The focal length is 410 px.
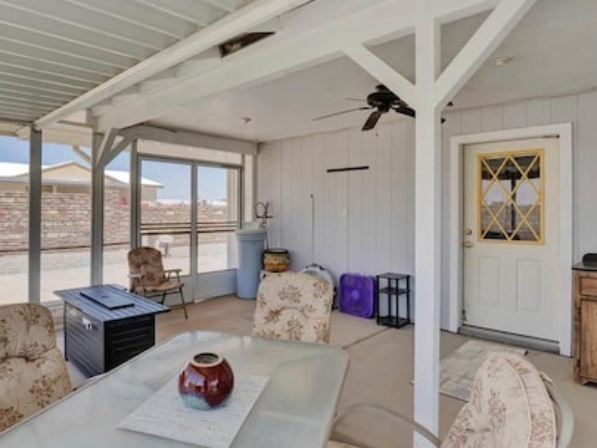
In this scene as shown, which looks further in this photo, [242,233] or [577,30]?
[242,233]

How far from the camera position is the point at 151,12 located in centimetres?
216

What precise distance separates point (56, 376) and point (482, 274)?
14.3 ft

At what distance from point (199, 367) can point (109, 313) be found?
6.97ft

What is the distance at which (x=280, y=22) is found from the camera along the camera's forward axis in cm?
242

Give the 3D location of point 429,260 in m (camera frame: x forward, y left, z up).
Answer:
(2.09, -0.63, -0.17)

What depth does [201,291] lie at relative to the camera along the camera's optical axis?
20.1ft

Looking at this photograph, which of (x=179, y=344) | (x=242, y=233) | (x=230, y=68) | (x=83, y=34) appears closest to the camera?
(x=179, y=344)

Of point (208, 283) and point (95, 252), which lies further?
point (208, 283)

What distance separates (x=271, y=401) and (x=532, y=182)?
4017mm

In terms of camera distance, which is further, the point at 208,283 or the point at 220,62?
the point at 208,283

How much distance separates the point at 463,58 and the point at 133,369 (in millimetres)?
1990

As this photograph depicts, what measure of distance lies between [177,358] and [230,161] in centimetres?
508

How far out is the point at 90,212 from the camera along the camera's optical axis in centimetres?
481

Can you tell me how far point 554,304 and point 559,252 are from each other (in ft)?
1.68

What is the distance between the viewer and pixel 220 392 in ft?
4.33

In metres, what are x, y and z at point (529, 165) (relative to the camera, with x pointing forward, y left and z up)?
(4.43, -2.34, 0.61)

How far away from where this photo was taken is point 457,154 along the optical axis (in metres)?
4.73

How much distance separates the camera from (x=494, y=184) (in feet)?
15.3

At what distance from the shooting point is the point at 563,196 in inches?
163

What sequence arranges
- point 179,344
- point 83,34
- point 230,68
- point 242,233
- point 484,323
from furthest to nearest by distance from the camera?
point 242,233
point 484,323
point 230,68
point 83,34
point 179,344

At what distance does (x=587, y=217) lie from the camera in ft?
13.4

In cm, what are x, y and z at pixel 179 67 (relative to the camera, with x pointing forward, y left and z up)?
(323, 101, 131)
